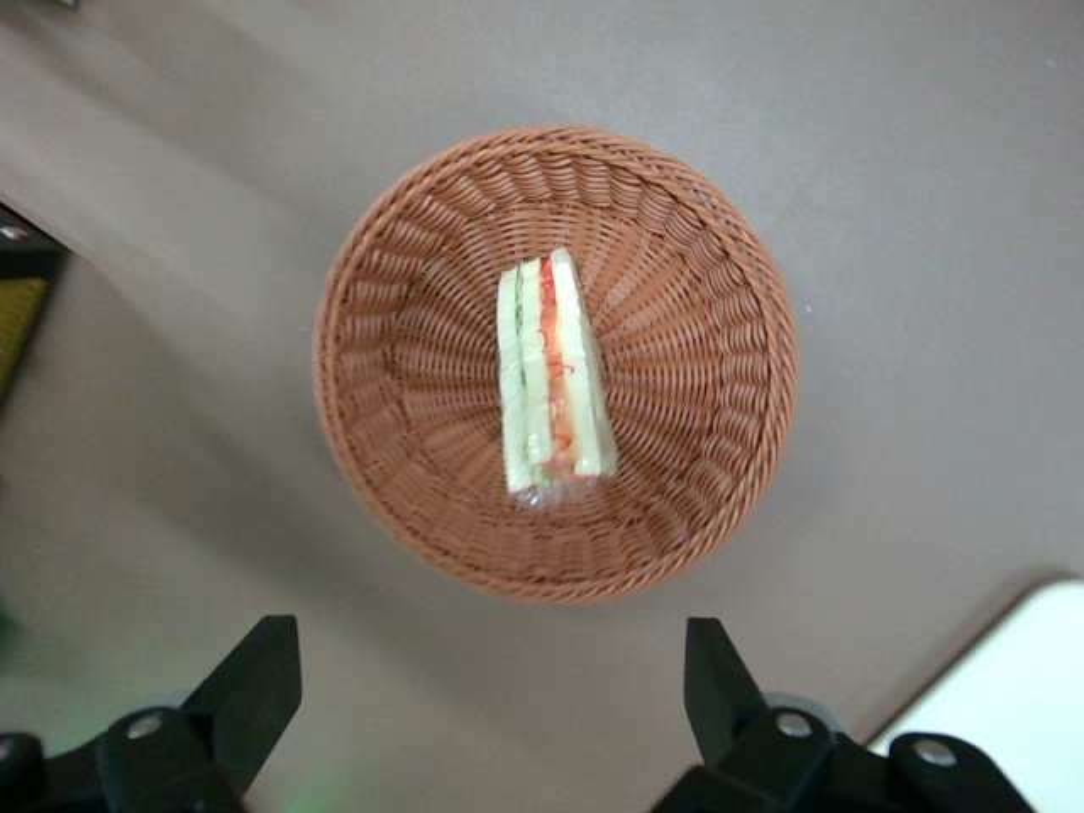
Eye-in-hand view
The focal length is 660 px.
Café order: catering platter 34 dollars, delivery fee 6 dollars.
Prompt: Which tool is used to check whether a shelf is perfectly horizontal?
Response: A spirit level is used to check that.

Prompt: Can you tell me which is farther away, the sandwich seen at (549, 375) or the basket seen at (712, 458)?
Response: the basket

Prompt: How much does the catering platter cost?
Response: The catering platter costs 34 dollars.

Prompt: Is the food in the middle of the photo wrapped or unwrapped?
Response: It is wrapped in clear plastic.

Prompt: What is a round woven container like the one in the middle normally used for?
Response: Holding or serving things

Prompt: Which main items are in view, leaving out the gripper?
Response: A sandwich and a wicker basket

